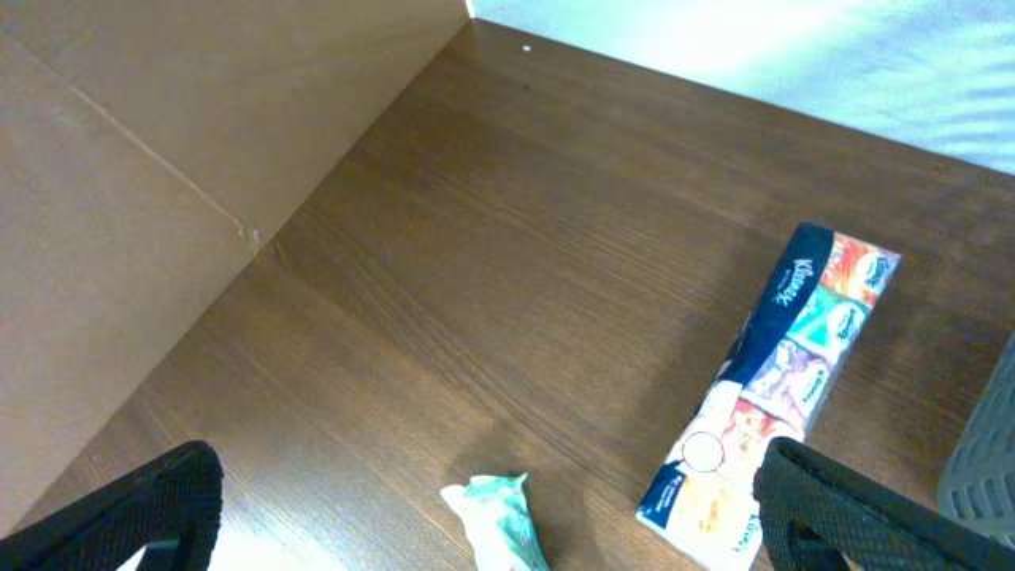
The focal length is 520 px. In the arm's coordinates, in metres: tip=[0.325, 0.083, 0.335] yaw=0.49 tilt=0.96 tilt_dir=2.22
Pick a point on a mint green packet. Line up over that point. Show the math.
Mint green packet: pixel (487, 502)
Where the gripper would land: (601, 535)
Gap right in the image ~ -0.080 m
Gap up in the image ~ 0.021 m
Image right, in the arm's axes = (cos(yaw), sin(yaw)) = (cos(0.49), sin(0.49)) = (0.882, 0.471)
Image up, in the arm's axes = (-sin(yaw), cos(yaw)) = (-0.471, 0.882)
Move = gap right * image right + gap up * image up = -0.080 * (0.882, 0.471) + 0.021 * (-0.471, 0.882) = (-0.080, -0.019) m
Target = tip + move = (0.325, 0.083) + (-0.080, -0.019) = (0.245, 0.064) m
Distance to move = sqrt((-0.080)**2 + (-0.019)**2) = 0.082 m
Lined up already (within 0.02 m)? 0.082 >= 0.02, so no
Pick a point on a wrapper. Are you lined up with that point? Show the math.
Wrapper: pixel (833, 272)
Where the gripper would land: (601, 535)
Gap right in the image ~ 0.188 m
Gap up in the image ~ 0.176 m
Image right, in the arm's axes = (cos(yaw), sin(yaw)) = (cos(0.49), sin(0.49)) = (0.882, 0.471)
Image up, in the arm's axes = (-sin(yaw), cos(yaw)) = (-0.471, 0.882)
Move = gap right * image right + gap up * image up = 0.188 * (0.882, 0.471) + 0.176 * (-0.471, 0.882) = (0.083, 0.244) m
Target = tip + move = (0.325, 0.083) + (0.083, 0.244) = (0.408, 0.327) m
Distance to move = sqrt(0.083**2 + 0.244**2) = 0.258 m
Lined up (within 0.02 m)? 0.258 >= 0.02, so no
